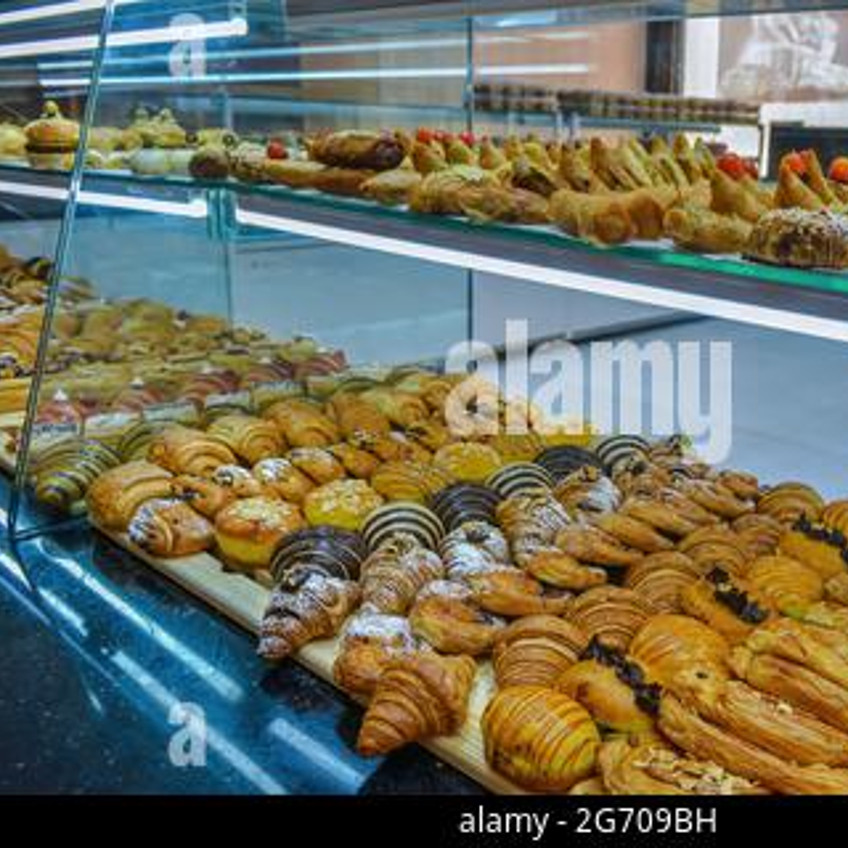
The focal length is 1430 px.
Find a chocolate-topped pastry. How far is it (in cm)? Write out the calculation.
Position in the image: (319, 552)
Edge pixels: (271, 555), (364, 549)
Apparent size = sqrt((364 - 271)^2 + (555 - 549)^2) = 93 px
Real size ≈ 7.3 cm
Depth = focal length * real size / apparent size = 1430 * 7.3 / 93 = 112.2 cm
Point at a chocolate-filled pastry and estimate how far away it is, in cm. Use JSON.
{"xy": [753, 756], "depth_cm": 89.0}
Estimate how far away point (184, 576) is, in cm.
117.4
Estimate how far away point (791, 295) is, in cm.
94.9
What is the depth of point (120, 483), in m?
1.261
